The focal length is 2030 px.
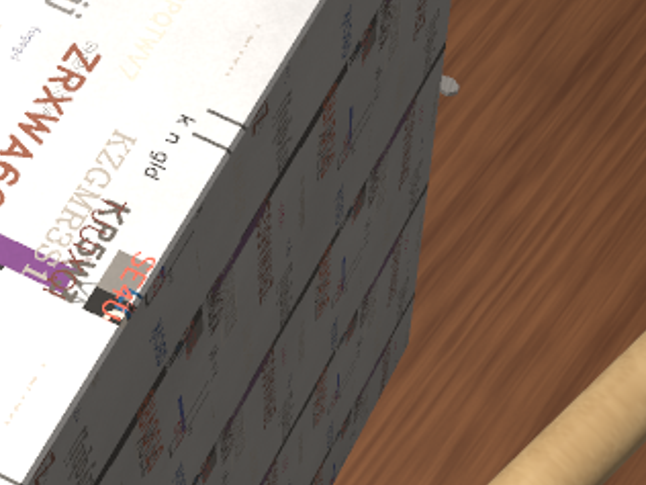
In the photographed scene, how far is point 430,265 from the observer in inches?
26.07

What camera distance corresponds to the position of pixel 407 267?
0.579 metres

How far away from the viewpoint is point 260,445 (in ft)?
1.601

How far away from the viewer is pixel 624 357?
2.055ft

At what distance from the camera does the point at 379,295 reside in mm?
555

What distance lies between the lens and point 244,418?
17.95 inches
